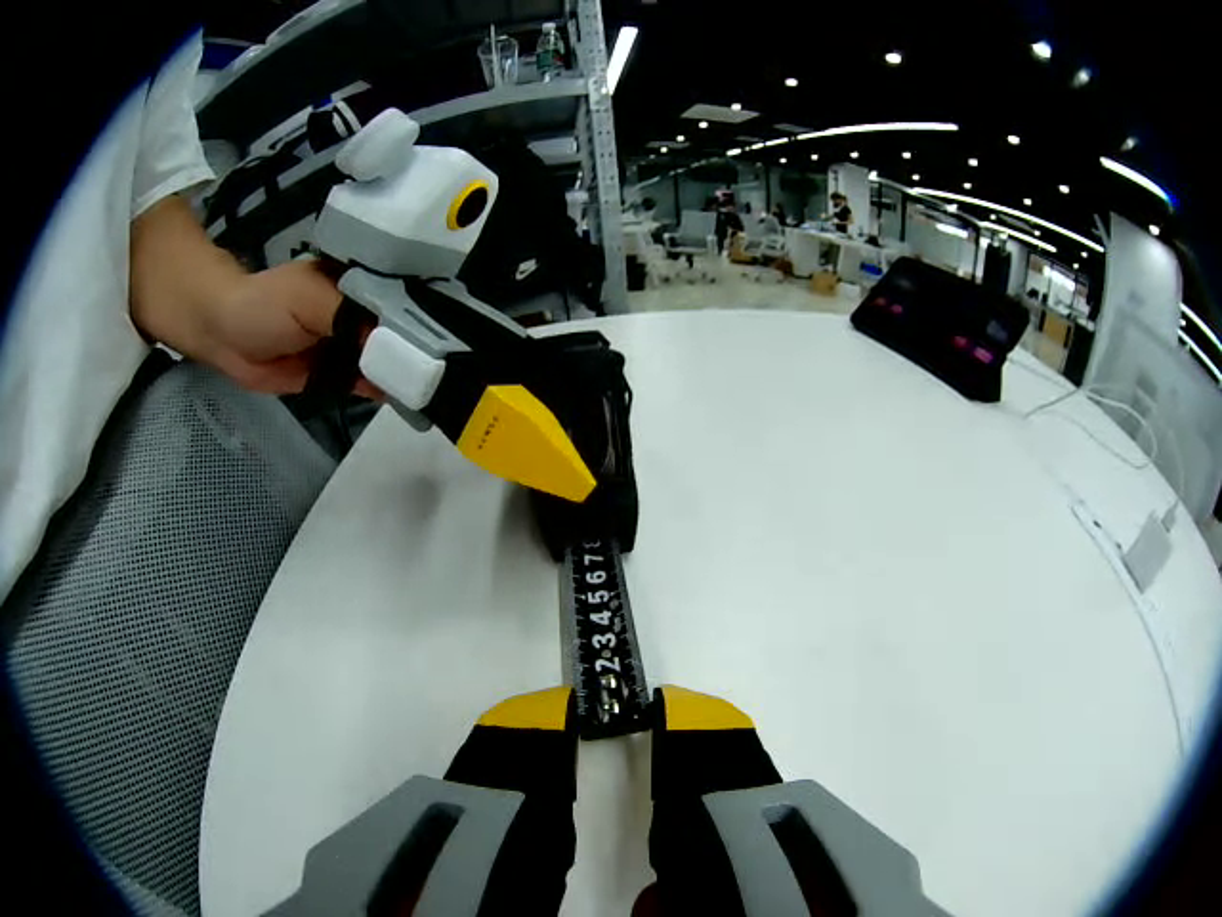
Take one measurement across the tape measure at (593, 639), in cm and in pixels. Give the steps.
True size ≈ 2.3 cm
Edge pixels: (566, 645), (634, 632)
Apparent size = √((634 − 566)² + (645 − 632)²) = 69 px
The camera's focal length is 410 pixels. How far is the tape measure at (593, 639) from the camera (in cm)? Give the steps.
Distance from the camera = focal length × true size ÷ apparent size = 410 × 2.3 ÷ 69 = 13.7 cm
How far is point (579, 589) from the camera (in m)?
0.156
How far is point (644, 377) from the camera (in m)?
0.353
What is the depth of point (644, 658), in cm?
14.6
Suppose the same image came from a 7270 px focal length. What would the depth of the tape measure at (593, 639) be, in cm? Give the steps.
Distance from the camera = focal length × true size ÷ apparent size = 7270 × 2.3 ÷ 69 = 242.3 cm
